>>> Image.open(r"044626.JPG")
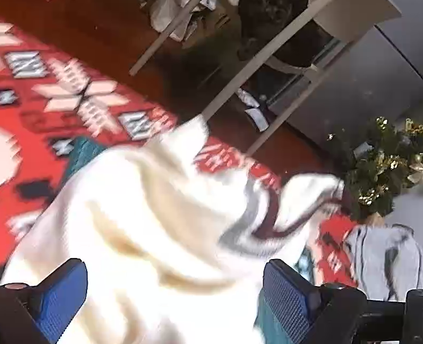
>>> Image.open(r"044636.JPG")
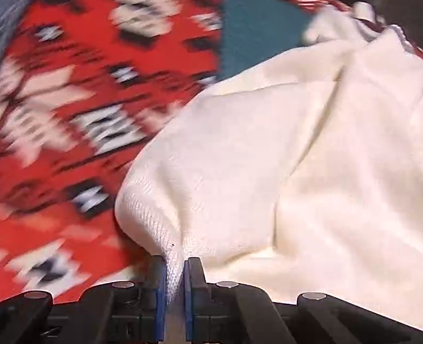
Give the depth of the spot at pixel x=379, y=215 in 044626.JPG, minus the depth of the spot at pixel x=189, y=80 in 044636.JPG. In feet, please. 4.2ft.
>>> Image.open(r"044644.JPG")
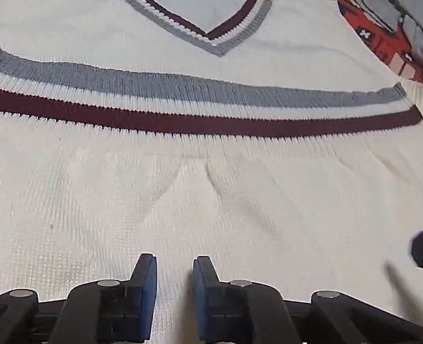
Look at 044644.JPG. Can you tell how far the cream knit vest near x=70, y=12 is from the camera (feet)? 0.9ft.
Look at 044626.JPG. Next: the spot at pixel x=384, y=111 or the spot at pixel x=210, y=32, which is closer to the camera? The spot at pixel x=210, y=32.
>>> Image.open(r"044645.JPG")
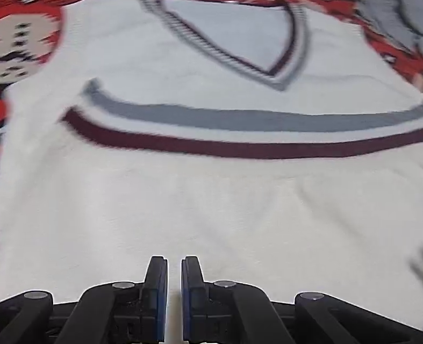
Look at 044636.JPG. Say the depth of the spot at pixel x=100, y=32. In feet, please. 1.0ft.
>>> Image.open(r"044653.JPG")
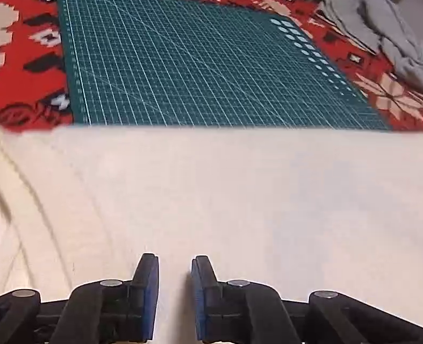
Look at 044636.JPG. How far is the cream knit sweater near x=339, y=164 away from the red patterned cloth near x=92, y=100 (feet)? 0.5ft.
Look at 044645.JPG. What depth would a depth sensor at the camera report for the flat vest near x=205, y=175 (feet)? 0.8ft.
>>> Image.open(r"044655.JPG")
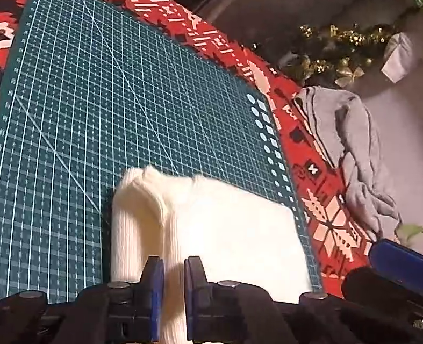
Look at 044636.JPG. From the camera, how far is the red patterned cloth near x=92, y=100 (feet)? 0.8ft.
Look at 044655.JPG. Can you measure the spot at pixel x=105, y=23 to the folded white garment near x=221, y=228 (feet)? 0.7ft.
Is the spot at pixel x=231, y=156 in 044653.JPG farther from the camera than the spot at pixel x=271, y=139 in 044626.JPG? No.
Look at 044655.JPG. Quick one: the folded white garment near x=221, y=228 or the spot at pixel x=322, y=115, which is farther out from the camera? The spot at pixel x=322, y=115.
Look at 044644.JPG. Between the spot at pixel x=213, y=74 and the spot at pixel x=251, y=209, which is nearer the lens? The spot at pixel x=251, y=209.
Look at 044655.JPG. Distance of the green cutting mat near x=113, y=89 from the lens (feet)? 0.9ft.
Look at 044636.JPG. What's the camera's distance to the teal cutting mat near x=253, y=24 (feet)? 1.3ft.
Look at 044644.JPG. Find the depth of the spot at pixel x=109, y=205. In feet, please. 0.6ft.
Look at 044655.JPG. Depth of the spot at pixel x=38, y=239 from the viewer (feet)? 0.6ft.
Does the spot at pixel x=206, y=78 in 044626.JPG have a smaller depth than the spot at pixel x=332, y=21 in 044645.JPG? No.
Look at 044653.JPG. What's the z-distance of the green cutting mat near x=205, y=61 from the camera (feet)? 1.1ft.
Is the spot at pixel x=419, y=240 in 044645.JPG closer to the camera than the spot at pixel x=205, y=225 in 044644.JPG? No.
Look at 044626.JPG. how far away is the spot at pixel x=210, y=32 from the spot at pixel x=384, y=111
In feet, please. 2.8ft.
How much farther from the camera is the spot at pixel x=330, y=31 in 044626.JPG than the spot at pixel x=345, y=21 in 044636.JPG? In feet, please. 1.9ft.
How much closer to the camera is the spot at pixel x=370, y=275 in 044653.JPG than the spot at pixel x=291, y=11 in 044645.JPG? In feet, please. 0.8ft.
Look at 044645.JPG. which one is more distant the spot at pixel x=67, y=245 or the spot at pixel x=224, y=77 The spot at pixel x=224, y=77.
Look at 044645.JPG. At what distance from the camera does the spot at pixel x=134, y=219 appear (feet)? 0.7ft.
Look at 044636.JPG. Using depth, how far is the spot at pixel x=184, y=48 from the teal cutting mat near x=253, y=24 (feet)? 0.3ft.
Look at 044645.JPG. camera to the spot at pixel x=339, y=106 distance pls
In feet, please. 1.1ft.
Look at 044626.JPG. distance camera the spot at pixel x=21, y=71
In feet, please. 1.1ft.
